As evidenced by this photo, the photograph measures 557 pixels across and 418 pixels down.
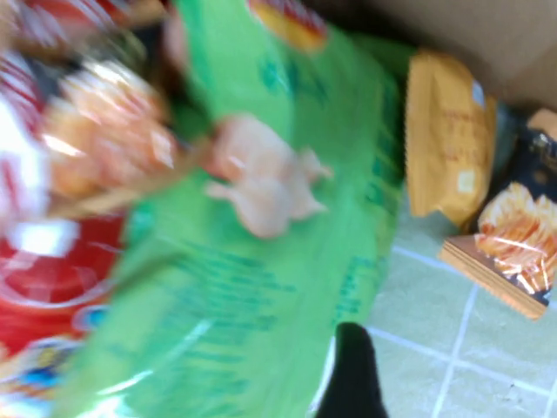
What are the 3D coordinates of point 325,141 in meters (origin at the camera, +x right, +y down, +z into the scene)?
(0.017, -0.028, 0.187)

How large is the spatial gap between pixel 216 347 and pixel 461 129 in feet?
0.452

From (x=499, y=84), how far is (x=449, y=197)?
0.300 ft

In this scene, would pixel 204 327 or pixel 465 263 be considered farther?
pixel 465 263

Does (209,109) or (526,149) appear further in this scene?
(526,149)

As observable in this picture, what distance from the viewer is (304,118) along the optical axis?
179 millimetres

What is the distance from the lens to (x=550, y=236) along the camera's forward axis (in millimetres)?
256

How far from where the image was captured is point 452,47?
262 mm

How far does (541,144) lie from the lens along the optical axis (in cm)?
26.8

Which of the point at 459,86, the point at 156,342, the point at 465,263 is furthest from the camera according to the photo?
the point at 465,263

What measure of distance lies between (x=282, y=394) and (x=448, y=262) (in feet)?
0.399

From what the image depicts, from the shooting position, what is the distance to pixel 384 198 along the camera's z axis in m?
0.213

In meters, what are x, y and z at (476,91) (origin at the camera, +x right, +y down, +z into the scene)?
(0.087, -0.056, 0.231)

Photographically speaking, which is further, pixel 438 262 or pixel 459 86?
pixel 438 262

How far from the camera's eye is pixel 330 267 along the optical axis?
196 mm

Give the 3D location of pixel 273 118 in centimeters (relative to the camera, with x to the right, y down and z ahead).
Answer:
(-0.1, -3.4, 17.5)

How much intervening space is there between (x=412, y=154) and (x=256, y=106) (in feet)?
0.249

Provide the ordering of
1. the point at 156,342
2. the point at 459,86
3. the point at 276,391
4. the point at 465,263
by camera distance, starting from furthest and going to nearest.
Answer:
the point at 465,263, the point at 459,86, the point at 276,391, the point at 156,342

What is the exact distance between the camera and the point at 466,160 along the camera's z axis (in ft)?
0.741

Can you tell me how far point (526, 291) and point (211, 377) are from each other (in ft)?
0.533

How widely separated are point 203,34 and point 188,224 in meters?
0.063

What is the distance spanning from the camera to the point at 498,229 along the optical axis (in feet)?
0.851

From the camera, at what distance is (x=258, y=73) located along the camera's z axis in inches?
6.86
